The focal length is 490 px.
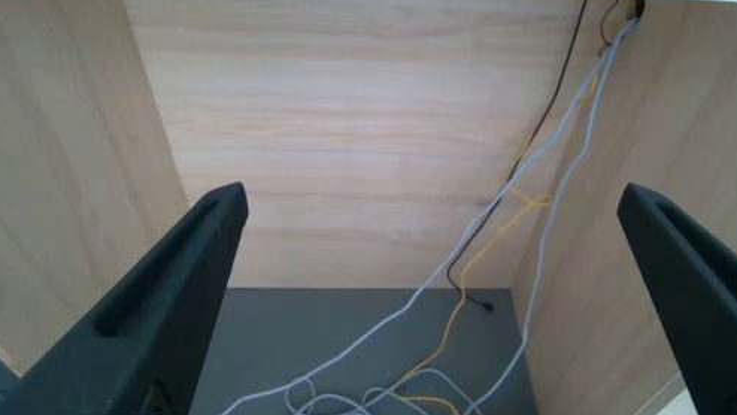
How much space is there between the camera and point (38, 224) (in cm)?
55.4

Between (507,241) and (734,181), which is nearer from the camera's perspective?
(734,181)

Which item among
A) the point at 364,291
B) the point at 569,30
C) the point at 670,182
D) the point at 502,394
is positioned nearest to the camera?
the point at 670,182

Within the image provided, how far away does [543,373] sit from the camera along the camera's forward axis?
1005mm

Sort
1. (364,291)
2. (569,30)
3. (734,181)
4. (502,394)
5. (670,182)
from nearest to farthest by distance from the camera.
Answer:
1. (734,181)
2. (670,182)
3. (569,30)
4. (502,394)
5. (364,291)

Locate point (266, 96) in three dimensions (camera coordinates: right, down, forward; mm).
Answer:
(-163, -179, 850)

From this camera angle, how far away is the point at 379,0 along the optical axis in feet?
2.44

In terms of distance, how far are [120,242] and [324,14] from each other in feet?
1.41

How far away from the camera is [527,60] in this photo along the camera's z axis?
79.8cm

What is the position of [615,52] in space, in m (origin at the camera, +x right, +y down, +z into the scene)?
(0.375, -0.233, 0.755)

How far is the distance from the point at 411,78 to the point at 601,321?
0.49 m

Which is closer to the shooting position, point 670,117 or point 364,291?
point 670,117

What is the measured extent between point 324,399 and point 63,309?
0.58m

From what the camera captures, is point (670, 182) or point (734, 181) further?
point (670, 182)

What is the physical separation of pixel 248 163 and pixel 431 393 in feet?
1.93

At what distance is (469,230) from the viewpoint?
3.503 feet

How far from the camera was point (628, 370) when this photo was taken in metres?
0.71

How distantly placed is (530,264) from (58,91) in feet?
2.91

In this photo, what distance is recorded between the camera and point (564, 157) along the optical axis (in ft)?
3.01

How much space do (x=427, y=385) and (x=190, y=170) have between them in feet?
2.08

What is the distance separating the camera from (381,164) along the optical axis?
3.111 ft

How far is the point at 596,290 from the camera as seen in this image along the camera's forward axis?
80.6 centimetres

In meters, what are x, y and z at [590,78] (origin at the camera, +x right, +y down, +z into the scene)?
(0.354, -0.204, 0.793)
